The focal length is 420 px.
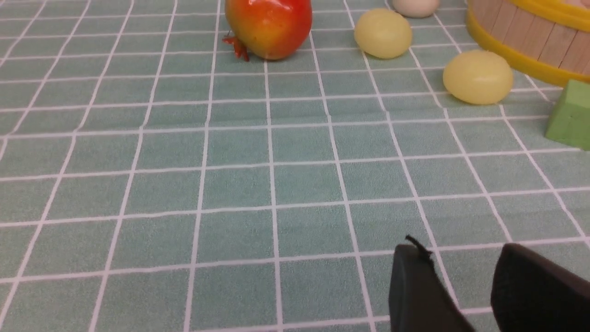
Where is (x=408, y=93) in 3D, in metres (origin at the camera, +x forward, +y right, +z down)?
(0.360, 0.096, -0.067)

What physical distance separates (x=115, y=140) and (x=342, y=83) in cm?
19.2

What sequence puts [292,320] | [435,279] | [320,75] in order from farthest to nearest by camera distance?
[320,75] → [292,320] → [435,279]

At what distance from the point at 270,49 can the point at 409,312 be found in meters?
0.316

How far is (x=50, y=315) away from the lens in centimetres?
21.4

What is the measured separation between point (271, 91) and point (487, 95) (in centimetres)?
17.6

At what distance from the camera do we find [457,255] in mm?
245

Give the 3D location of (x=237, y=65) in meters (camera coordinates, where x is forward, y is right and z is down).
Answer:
(0.384, -0.055, -0.097)

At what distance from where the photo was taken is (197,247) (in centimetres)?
24.4

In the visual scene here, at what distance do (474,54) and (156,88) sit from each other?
265 mm

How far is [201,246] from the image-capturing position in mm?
244

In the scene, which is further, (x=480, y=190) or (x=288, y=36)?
(x=288, y=36)

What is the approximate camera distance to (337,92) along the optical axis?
358 mm

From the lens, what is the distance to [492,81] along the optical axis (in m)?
0.324

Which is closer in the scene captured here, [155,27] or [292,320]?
[292,320]

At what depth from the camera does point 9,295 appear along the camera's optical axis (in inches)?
8.68

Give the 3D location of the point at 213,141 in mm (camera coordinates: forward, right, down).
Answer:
(309, -62, -22)

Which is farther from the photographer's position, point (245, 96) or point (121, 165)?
point (245, 96)

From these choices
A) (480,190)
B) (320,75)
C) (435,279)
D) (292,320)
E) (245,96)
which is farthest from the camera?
(320,75)

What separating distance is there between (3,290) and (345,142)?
9.02 inches

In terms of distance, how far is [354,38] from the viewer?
1.390ft

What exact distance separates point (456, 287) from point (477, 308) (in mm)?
14

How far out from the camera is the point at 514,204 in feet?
0.900
